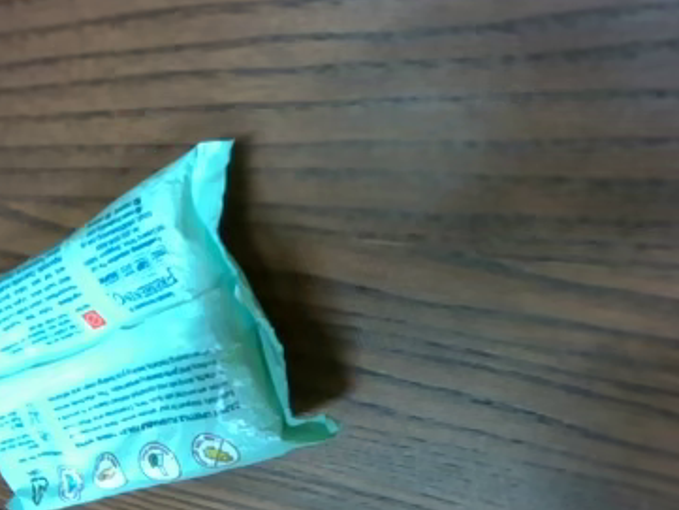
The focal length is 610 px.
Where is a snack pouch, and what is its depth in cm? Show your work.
Location: (104, 352)
Opposite edges: (68, 239), (158, 482)
Span in pixels = sqrt((158 - 68)^2 + (482 - 239)^2) = 259 px
Real span ≈ 6.9 cm
Depth = focal length * real span / span in pixels = 610 * 6.9 / 259 = 16.3 cm
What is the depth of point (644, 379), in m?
0.139
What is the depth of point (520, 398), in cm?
15.0
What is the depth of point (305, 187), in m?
0.147
